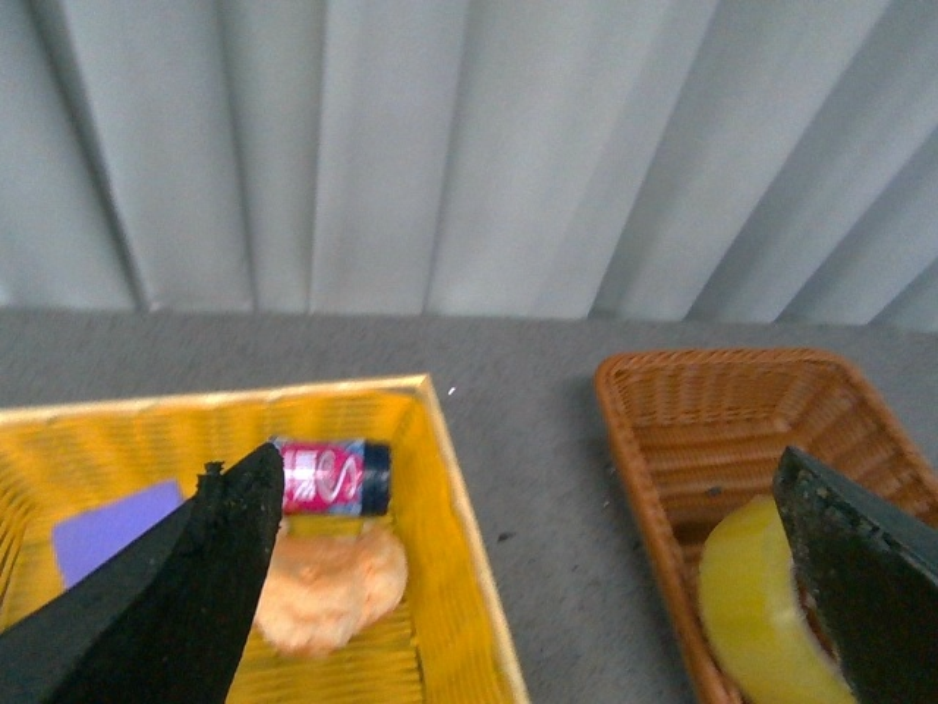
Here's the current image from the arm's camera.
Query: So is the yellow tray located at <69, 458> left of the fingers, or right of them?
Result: Left.
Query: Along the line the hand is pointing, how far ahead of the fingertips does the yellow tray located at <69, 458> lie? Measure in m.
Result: Roughly 0.190 metres.
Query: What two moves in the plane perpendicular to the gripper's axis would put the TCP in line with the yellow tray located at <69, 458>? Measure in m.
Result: 0.246 metres left / 0.154 metres down.
